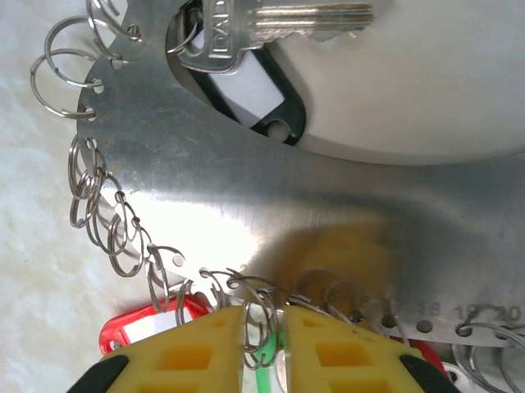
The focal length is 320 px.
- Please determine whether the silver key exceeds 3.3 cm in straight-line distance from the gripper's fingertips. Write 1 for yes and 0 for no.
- 1
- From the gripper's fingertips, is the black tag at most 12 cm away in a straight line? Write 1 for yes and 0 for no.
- 1
